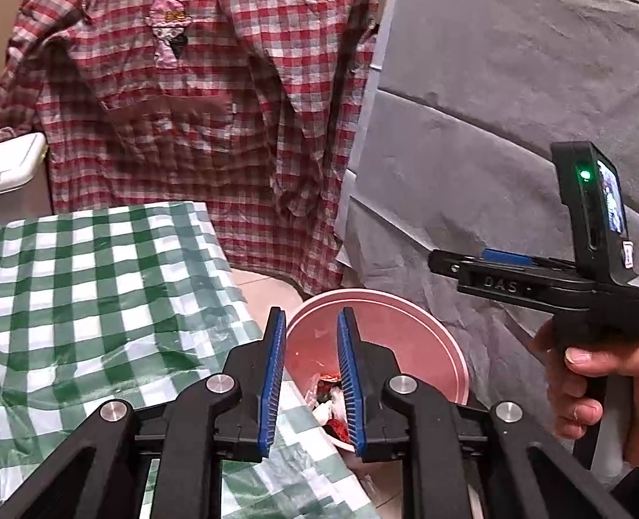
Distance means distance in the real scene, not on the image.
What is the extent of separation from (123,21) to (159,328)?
2.036 feet

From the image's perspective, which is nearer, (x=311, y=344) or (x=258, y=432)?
(x=258, y=432)

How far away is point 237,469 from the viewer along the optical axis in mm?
250

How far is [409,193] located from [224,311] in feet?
1.011

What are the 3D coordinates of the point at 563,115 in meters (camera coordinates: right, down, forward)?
(0.253, -0.141, 0.274)

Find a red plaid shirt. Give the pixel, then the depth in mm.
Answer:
[210, 87], 605 mm

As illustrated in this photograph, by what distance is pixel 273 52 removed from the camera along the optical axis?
1.635 feet

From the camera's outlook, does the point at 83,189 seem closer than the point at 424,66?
No

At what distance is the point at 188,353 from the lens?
12.52 inches

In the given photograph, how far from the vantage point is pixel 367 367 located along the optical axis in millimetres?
91

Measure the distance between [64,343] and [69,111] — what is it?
60.0cm

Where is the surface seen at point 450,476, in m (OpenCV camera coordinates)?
(0.025, 0.042, 0.054)

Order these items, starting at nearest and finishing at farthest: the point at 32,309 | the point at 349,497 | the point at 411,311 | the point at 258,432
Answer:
1. the point at 258,432
2. the point at 349,497
3. the point at 32,309
4. the point at 411,311

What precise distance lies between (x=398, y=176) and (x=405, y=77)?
0.497 ft

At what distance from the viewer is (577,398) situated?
165 millimetres

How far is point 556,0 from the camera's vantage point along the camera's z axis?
8.85 inches

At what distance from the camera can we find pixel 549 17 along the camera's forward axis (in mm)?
242

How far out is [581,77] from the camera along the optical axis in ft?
0.786
